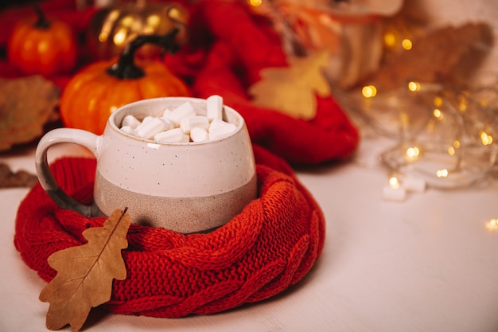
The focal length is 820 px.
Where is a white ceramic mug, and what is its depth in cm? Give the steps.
Position in the image: (161, 172)
Opposite edges: (36, 162), (254, 180)
Size in the image = sqrt((254 - 36)^2 + (180 - 162)^2) = 219 px
Actual size ≈ 15.5 cm
Distance = focal length * actual size / size in the image = 820 * 15.5 / 219 = 58.0 cm
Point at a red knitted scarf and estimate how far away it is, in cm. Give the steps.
Position in the image: (186, 258)
Opposite edges: (14, 241), (322, 246)
Size in the image = sqrt((322 - 14)^2 + (246 - 241)^2) = 308 px
Actual size ≈ 21.7 cm
Distance = focal length * actual size / size in the image = 820 * 21.7 / 308 = 57.8 cm
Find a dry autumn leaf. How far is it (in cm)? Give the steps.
Position in the image: (437, 58)
Opposite edges: (361, 83), (492, 37)
Size in the image = sqrt((492 - 361)^2 + (83 - 37)^2) = 139 px
Actual size ≈ 16.0 cm
Distance = focal length * actual size / size in the image = 820 * 16.0 / 139 = 94.4 cm
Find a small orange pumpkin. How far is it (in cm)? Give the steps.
Position in the image: (118, 85)
Opposite edges: (61, 114), (174, 50)
Size in the image = sqrt((174 - 61)^2 + (114 - 50)^2) = 130 px
Actual size ≈ 12.2 cm
Distance = focal length * actual size / size in the image = 820 * 12.2 / 130 = 77.0 cm
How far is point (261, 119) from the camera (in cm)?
75.7
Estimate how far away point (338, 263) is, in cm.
64.2
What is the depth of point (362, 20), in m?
0.97
